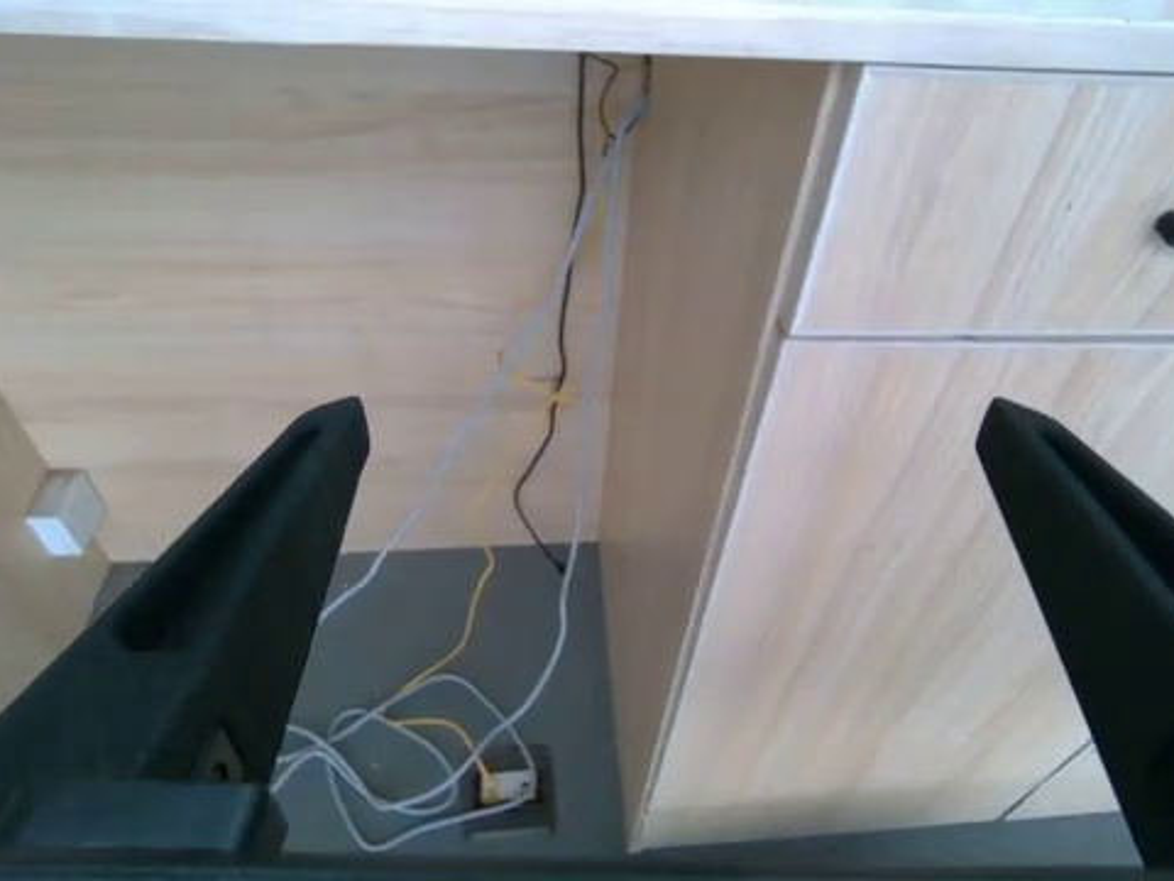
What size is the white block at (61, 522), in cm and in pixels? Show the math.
Actual size ≈ 10.4 cm
Opposite edges: (48, 550), (85, 476)
Size in the image = √((85 - 48)² + (550 - 476)²) = 83 px
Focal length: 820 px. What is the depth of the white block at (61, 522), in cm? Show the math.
Distance = focal length × actual size / size in the image = 820 × 10.4 / 83 = 102.7 cm
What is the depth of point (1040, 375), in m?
0.412
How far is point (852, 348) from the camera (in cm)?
38.9
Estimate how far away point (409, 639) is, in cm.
118.7
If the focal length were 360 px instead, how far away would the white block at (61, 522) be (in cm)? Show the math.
Distance = focal length × actual size / size in the image = 360 × 10.4 / 83 = 45.1 cm
